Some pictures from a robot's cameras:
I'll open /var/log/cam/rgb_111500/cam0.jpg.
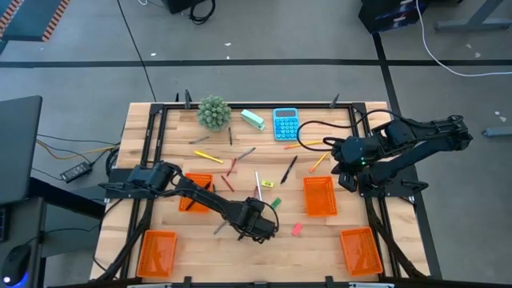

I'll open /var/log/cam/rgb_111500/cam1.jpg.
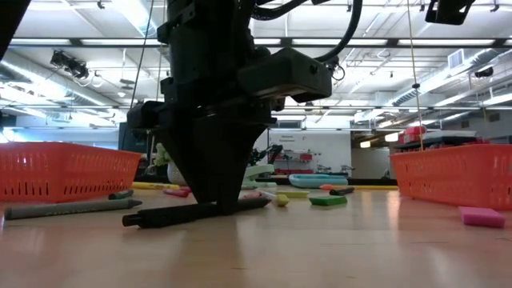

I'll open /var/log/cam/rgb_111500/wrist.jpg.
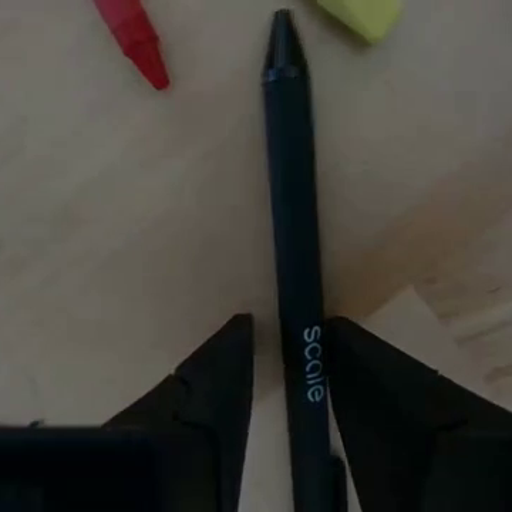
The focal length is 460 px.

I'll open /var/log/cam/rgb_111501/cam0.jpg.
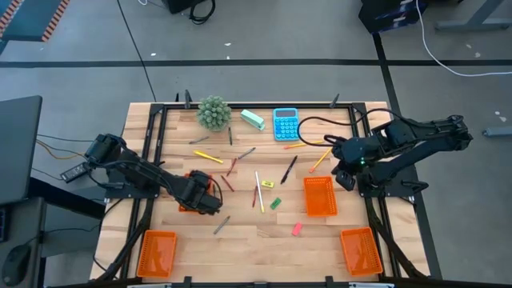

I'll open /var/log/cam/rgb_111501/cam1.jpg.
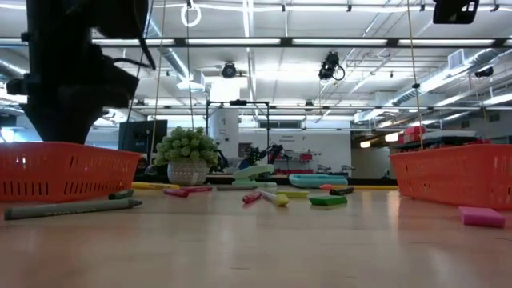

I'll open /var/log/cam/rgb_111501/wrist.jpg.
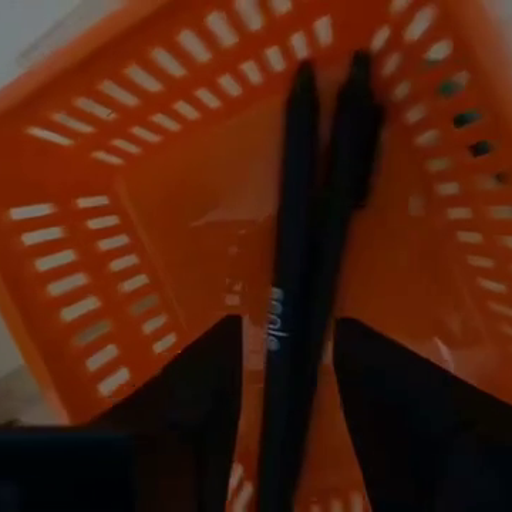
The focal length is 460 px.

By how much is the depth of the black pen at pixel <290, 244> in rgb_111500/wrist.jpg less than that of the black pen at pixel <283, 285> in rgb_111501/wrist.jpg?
4 cm
